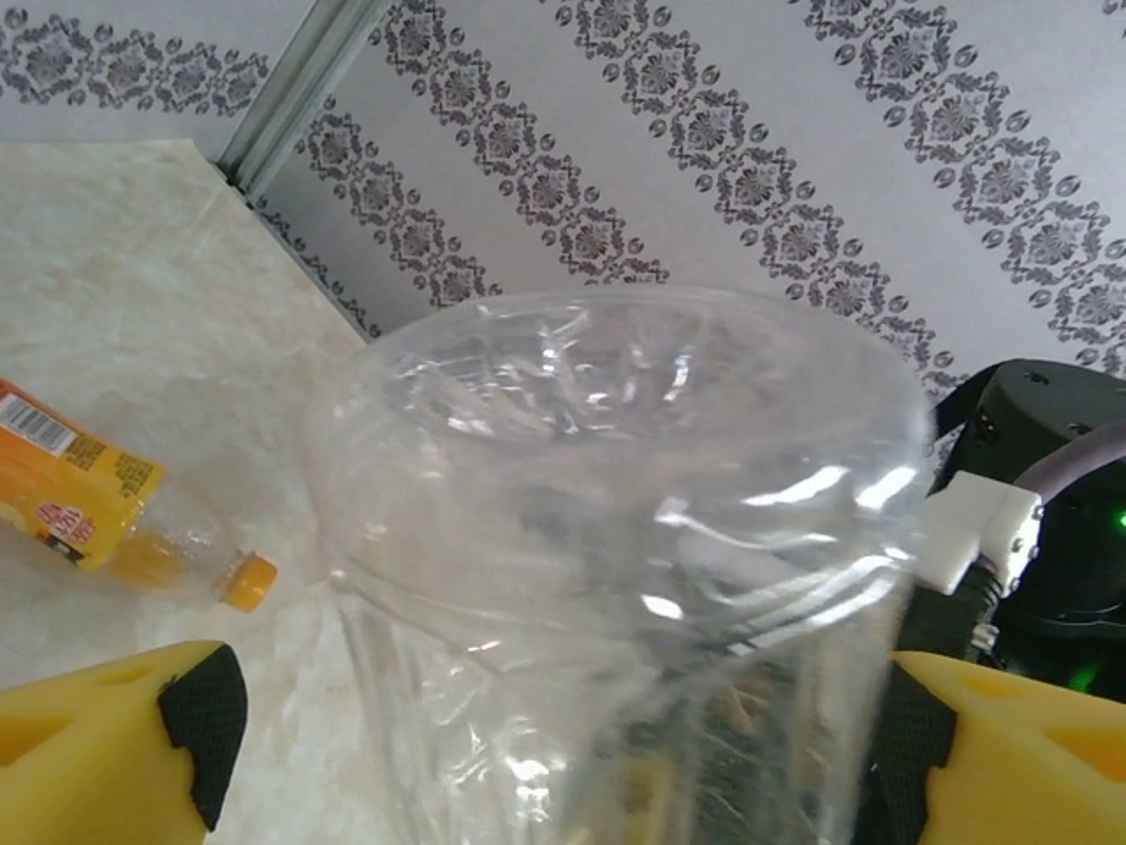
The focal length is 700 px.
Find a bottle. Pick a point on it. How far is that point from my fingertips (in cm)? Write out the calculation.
Where the fingertips would meet: pixel (557, 681), depth: about 9.4 cm
Bottle: pixel (92, 500), depth: about 32.9 cm
Forward = object depth - fingertip depth = 32.9 - 9.4 = 23.5 cm
Right of the fingertips: about -22.1 cm
Down from the fingertips: about 0.1 cm
Straight-line distance = sqrt(forward^2 + right^2 + down^2) = sqrt(23.5^2 + (-22.1)^2 + 0.1^2) = 32.3 cm
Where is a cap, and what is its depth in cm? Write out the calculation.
Position in the image: (255, 573)
Edges: (235, 606), (264, 560)
Size in the image = sqrt((264 - 235)^2 + (606 - 560)^2) = 54 px
Actual size: about 2.9 cm
Distance = focal length * actual size / size in the image = 700 * 2.9 / 54 = 37.6 cm
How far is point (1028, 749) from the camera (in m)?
0.065
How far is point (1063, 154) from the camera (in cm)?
48.7
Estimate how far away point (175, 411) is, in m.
0.458
